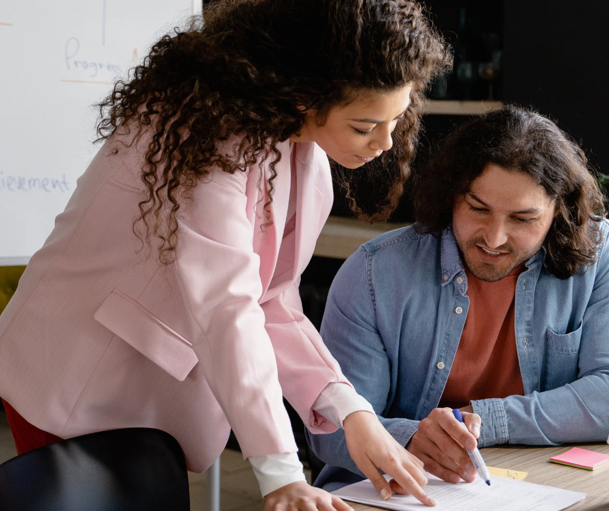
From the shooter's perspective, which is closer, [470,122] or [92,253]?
[92,253]

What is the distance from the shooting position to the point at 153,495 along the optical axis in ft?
3.62

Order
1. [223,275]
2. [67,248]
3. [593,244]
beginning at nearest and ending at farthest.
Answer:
[223,275], [67,248], [593,244]

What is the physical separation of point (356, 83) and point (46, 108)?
111cm

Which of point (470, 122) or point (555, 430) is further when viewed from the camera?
point (470, 122)

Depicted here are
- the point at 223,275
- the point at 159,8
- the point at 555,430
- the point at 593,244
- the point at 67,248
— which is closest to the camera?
the point at 223,275

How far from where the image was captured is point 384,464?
3.27 feet

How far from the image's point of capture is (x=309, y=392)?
1.12 meters

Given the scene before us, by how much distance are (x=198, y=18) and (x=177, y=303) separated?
462mm

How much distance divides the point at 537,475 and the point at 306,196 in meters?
0.61

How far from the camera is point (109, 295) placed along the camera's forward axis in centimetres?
107

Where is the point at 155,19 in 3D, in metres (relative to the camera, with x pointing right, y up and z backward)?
(-0.43, 0.67, -1.98)

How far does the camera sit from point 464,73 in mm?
2688

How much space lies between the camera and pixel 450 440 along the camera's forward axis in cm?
115

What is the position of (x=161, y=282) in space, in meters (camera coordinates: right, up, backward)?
(-0.22, -0.04, -1.06)

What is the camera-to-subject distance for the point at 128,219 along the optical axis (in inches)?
41.3

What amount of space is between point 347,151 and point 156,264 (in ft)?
1.09

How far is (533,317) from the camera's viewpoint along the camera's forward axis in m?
1.52

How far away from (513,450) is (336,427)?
0.36 meters

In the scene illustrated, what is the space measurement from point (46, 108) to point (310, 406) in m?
1.12

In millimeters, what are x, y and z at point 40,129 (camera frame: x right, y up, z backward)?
(-676, 322, -1770)

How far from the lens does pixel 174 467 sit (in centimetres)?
114

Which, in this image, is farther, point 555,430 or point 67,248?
point 555,430
